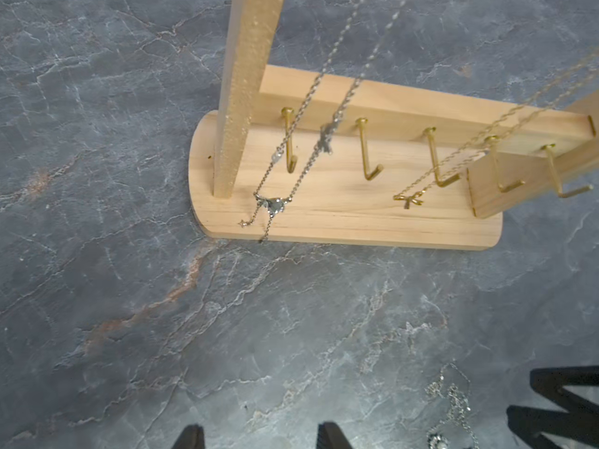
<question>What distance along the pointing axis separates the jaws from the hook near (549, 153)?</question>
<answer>5.2 inches.</answer>
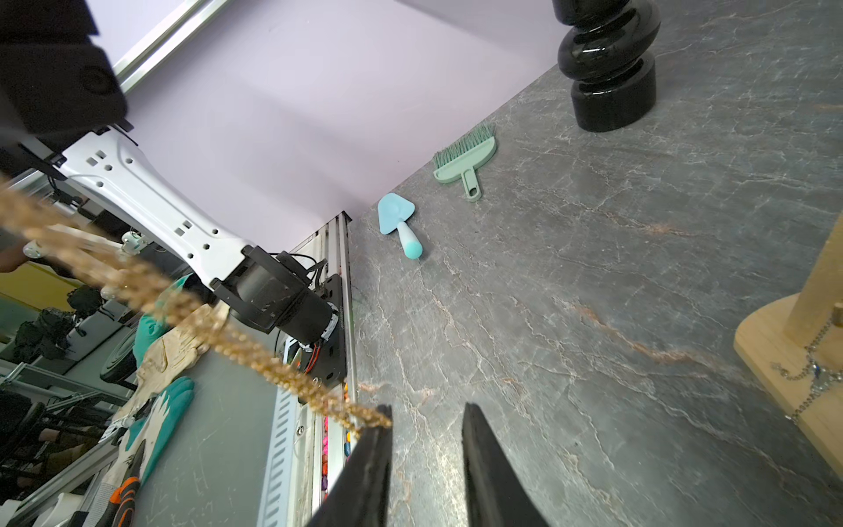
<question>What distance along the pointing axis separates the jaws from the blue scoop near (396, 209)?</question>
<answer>17.3 inches.</answer>
